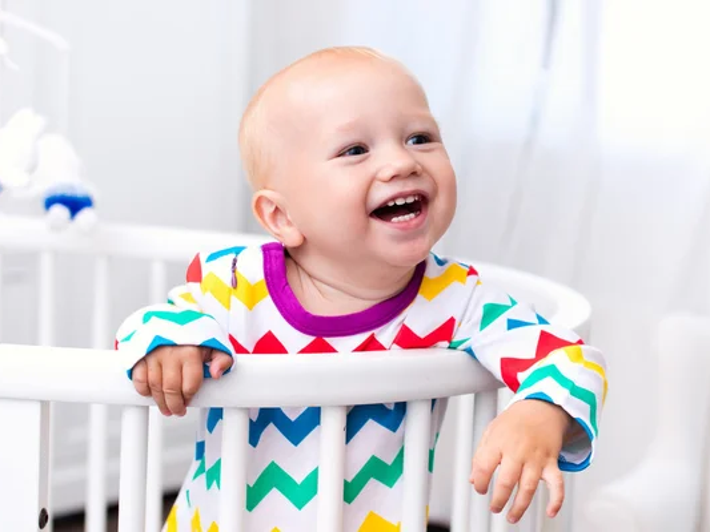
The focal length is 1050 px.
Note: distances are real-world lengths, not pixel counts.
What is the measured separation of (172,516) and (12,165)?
1.64 ft

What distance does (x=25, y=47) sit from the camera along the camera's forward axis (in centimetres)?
171

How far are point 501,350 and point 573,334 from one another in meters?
0.07

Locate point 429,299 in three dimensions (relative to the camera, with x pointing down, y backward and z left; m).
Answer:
(0.03, -0.87, -0.06)

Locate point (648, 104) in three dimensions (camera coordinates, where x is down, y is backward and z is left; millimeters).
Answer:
(-205, -1335, -370)

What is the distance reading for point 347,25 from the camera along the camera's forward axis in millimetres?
1779

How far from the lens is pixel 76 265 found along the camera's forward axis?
5.89 ft

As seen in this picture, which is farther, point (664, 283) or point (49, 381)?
point (664, 283)

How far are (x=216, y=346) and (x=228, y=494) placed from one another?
99mm

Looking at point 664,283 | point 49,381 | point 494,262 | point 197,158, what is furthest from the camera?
point 197,158

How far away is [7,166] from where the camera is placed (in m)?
1.22

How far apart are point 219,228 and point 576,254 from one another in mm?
812

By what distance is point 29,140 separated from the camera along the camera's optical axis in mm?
1236

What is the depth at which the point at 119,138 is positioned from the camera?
1838mm

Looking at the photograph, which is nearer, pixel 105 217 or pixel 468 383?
pixel 468 383

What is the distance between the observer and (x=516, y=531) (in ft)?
2.99

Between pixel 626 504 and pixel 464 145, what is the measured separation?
1.99ft

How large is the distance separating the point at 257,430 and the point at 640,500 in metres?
0.60

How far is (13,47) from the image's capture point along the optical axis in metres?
1.70

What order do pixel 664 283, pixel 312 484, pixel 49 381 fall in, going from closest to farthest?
pixel 49 381 < pixel 312 484 < pixel 664 283

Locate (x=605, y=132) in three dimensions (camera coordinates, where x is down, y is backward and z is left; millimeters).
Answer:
(-176, -1391, -330)

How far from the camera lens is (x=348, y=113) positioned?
82 cm
